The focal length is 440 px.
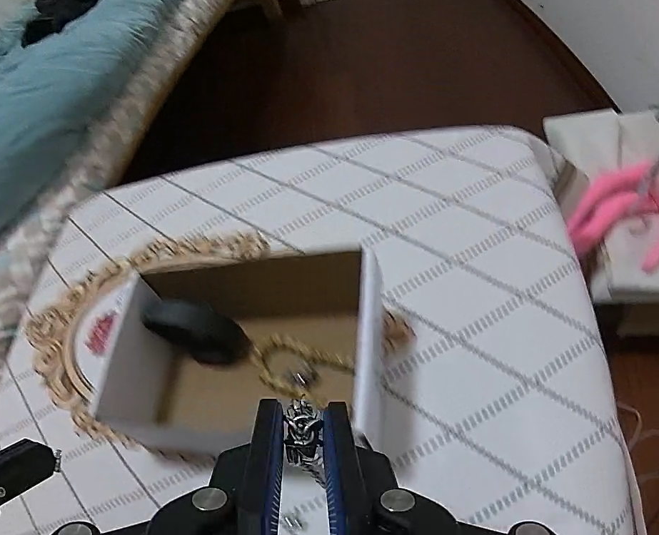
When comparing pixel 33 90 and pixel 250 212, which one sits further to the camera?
pixel 33 90

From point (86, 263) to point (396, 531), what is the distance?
48.2 centimetres

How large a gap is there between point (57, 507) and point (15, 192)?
437mm

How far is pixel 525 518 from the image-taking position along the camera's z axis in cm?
21.5

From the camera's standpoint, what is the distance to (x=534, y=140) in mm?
423

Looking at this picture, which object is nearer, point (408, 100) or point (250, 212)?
point (250, 212)

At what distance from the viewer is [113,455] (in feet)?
0.979

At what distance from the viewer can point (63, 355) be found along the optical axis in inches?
14.74

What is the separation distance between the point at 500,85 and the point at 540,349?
3.920 ft

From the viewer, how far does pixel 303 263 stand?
0.291 m

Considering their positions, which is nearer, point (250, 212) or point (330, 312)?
point (330, 312)

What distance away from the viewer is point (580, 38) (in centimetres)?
104.3

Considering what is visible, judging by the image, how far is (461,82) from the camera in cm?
126.8

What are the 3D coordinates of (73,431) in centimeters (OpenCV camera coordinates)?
(-22.4, 14.1, 31.9)

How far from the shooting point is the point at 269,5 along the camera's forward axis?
6.221 feet

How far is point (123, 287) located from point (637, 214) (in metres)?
0.769

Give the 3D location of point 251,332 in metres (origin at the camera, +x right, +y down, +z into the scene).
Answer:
(-0.061, 0.051, 0.339)
